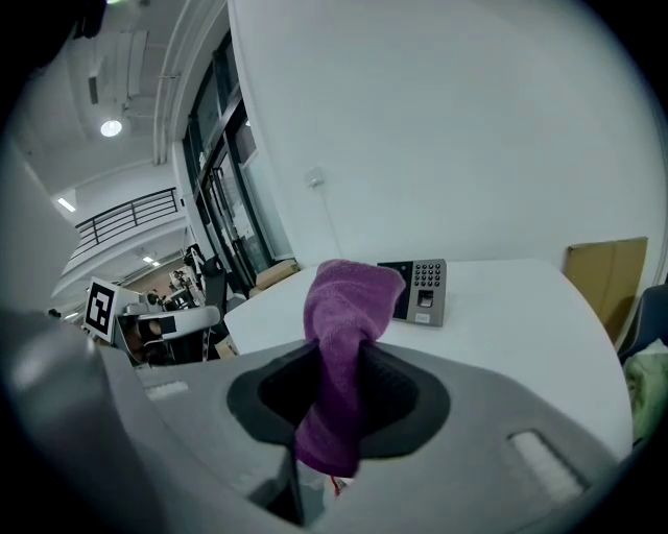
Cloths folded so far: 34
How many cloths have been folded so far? 34 cloths
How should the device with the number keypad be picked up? Gently by its sides, avoiding the keys
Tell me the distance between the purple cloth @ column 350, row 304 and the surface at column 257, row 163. ~202.3 centimeters
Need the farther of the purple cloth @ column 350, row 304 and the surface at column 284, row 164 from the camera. The surface at column 284, row 164
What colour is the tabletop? The tabletop is white.
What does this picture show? A gripper holds a purple cloth near a white table with a keypad device on it, in a bright indoor space with white walls and a dark-framed glass door.
